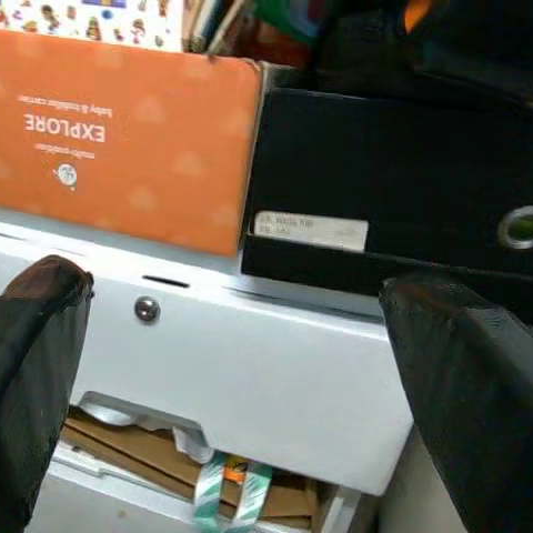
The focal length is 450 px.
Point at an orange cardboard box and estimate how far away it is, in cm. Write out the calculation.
Pixel: (123, 139)
Endpoints: (60, 217), (85, 43)
Size in the image = √((85 − 60)² + (217 − 43)²) = 176 px
Actual size ≈ 13.2 cm
Depth = focal length × actual size / size in the image = 450 × 13.2 / 176 = 33.8 cm
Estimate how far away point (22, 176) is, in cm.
36.2
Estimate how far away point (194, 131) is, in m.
0.304
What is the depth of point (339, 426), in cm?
36.1
